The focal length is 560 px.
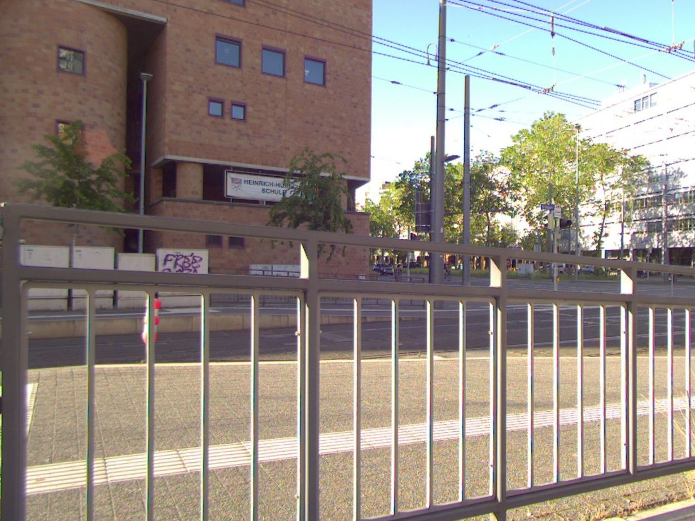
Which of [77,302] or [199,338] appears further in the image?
[77,302]

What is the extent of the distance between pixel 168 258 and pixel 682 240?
2719 inches

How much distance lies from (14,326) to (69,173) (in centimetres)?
1351

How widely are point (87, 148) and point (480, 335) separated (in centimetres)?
2340

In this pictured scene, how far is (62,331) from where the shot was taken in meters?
10.2

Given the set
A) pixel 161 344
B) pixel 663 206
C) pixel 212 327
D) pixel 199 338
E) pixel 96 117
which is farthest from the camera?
pixel 663 206

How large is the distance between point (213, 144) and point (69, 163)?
30.5ft

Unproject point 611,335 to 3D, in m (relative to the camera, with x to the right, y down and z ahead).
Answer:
(4.90, 1.34, 9.99)

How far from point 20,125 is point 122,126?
4.86 metres

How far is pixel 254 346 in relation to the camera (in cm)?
869

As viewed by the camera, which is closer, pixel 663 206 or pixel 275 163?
pixel 275 163

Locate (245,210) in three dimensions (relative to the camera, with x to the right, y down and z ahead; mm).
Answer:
(-5511, -2591, 30763)

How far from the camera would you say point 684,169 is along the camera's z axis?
215ft

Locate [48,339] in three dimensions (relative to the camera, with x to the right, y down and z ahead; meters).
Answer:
(-4.93, 1.26, 9.67)

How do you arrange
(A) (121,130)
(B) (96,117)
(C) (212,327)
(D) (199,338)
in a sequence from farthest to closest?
(A) (121,130)
(B) (96,117)
(C) (212,327)
(D) (199,338)

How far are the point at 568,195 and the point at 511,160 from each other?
777 cm

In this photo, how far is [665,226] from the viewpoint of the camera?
6846cm

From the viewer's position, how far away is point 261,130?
31217 millimetres

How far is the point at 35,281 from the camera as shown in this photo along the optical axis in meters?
12.4

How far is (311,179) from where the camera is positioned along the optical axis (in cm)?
2642

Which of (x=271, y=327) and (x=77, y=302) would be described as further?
(x=77, y=302)

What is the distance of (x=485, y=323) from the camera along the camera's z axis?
12.0m

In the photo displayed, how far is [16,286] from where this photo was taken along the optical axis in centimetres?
1223
